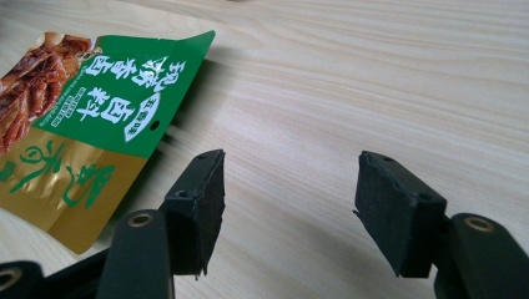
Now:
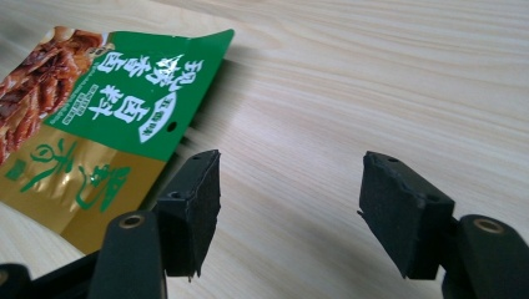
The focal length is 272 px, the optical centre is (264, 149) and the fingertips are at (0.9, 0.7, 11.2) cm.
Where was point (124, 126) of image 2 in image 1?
[110, 127]
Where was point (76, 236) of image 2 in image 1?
[63, 233]
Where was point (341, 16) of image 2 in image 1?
[320, 16]
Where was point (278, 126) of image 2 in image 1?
[258, 123]
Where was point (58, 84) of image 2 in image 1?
[47, 87]
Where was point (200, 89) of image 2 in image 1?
[182, 88]
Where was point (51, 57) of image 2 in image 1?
[41, 62]
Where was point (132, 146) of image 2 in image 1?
[118, 145]
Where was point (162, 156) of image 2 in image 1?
[145, 153]
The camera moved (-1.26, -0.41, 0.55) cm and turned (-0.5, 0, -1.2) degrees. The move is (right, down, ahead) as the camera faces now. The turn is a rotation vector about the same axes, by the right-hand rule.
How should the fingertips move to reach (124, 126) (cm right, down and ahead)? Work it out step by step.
Same point in image 1: (110, 127)
Lens distortion: small
Corrected for the turn = (110, 127) rotated by (0.5, 0, 1.2) degrees = (110, 121)
Shift in x = 110 - 124 = -14 px
Pixels from centre = 110 - 264 = -154 px
Depth = (focal length * move right - pixels from centre * move ahead) / shift = (272 * (-1.26) - (-154) * 0.55) / (-14) = (-342.72 - (-84.7)) / (-14) = -258.02 / (-14) = 18.4 cm
Right of the camera = (x - centre x) * depth / focal length = (124 - 264) * 18.4 / 272 = -9.5 cm
Down from the camera = (y - centre y) * depth / focal length = (126 - 149) * 18.4 / 272 = -1.6 cm
From the fingertips = (right, down, depth) - fingertips = (-9.5, -1.6, 18.4) - (0.9, 0.7, 11.2) = (-10.4, -2.3, 7.2) cm
Between the fingers? no
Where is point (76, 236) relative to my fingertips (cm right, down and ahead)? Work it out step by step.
Same point in image 1: (63, 233)
Lens distortion: small, but the parallax is too slight for a reliable depth
Estimated depth ≈ 15.4 cm
Right of the camera = (x - centre x) * depth / focal length = (76 - 264) * 15.4 / 272 = -10.6 cm
Down from the camera = (y - centre y) * depth / focal length = (236 - 149) * 15.4 / 272 = 4.9 cm
From the fingertips = (right, down, depth) - fingertips = (-10.6, 4.9, 15.4) - (0.9, 0.7, 11.2) = (-11.5, 4.2, 4.2) cm
Between the fingers? no
